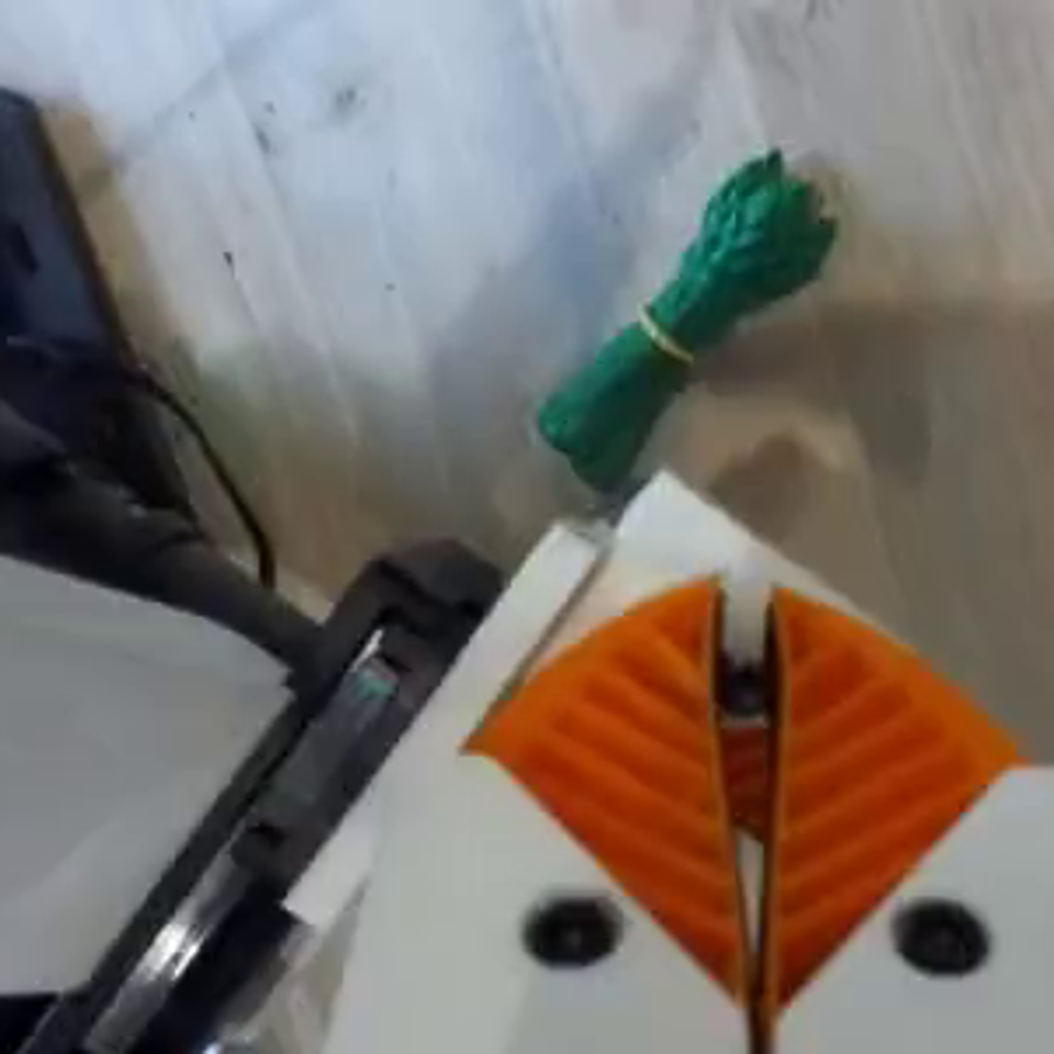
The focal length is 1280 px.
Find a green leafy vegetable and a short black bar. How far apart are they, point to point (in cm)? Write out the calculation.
Green leafy vegetable: at (681, 295), depth ≈ 34.0 cm
Short black bar: at (257, 880), depth ≈ 19.5 cm
Difference across the image ≈ 13.9 cm
Depth difference = 34.0 - 19.5 = 14.5 cm
Distance = √(difference across the image² + depth difference²) = √(13.9² + 14.5²) = 20.1 cm
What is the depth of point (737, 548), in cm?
21.1
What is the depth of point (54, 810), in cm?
16.4
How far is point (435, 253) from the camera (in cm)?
36.8
